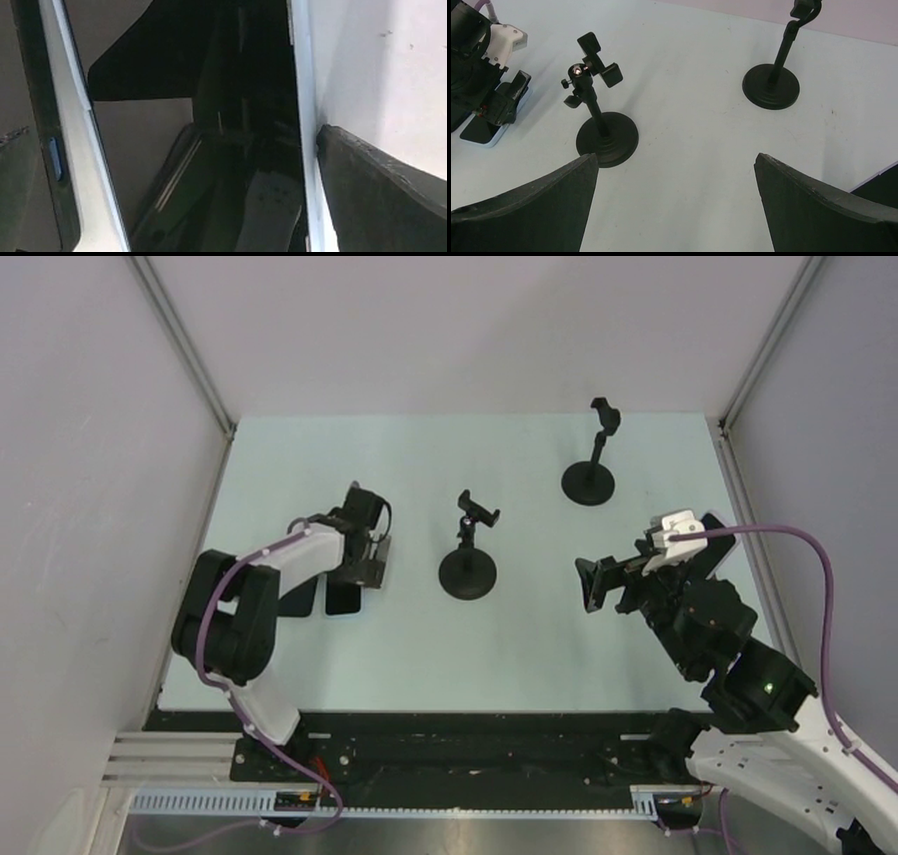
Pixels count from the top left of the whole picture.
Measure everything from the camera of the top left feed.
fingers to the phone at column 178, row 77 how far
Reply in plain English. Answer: Distance from the fingertips to the phone at column 178, row 77: 19mm.
